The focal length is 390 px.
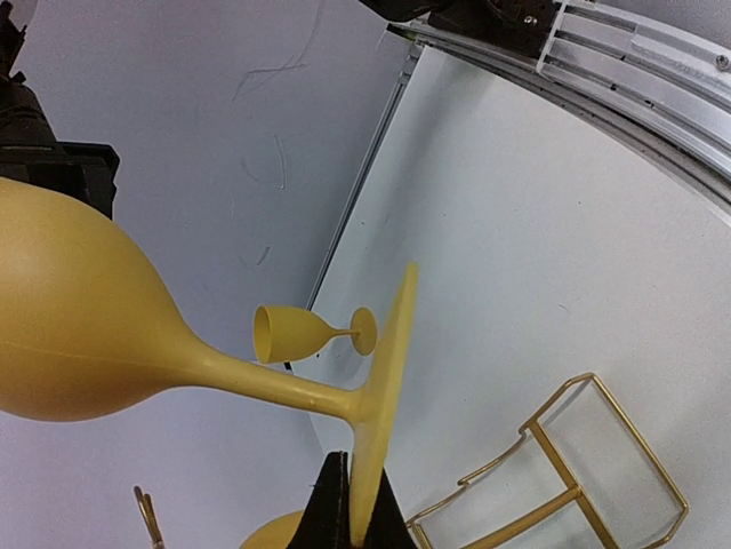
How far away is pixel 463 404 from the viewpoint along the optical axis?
1.361 ft

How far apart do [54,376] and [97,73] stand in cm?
52.2

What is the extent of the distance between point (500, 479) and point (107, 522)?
2.016ft

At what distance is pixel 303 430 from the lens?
2.545ft

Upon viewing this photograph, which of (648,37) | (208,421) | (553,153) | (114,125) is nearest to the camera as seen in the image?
(648,37)

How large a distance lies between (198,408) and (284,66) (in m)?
0.658

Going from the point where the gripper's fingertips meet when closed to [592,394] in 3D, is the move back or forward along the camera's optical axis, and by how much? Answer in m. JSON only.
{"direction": "forward", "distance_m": 0.189}

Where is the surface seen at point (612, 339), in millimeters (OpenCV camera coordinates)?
(215, 59, 271)

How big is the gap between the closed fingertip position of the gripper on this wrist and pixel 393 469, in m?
0.494

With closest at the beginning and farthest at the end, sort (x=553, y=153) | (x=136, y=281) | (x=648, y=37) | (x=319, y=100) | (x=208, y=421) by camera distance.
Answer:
(x=136, y=281)
(x=648, y=37)
(x=553, y=153)
(x=319, y=100)
(x=208, y=421)

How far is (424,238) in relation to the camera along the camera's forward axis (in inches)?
19.32

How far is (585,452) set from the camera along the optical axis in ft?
0.912

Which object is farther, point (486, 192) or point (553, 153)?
point (486, 192)

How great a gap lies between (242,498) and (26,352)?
685 mm

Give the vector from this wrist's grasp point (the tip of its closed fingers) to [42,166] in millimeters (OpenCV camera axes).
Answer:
(-155, -103, 53)

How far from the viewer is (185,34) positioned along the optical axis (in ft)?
1.396

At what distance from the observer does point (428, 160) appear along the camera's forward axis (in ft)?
1.598

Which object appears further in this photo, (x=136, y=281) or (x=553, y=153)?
(x=553, y=153)

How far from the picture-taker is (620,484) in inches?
9.49

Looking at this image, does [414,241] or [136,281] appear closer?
[136,281]

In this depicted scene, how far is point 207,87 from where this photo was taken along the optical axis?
485 mm

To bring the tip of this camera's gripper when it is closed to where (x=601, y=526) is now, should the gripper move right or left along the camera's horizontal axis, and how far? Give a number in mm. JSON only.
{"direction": "right", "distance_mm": 189}

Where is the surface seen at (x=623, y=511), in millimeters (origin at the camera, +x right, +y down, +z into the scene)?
(231, 209, 233)

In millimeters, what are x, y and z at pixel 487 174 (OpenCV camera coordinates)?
(145, -102, 403)

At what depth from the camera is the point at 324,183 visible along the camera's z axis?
0.659 m

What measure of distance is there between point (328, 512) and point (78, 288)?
7.4 cm

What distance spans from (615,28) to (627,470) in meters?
0.381
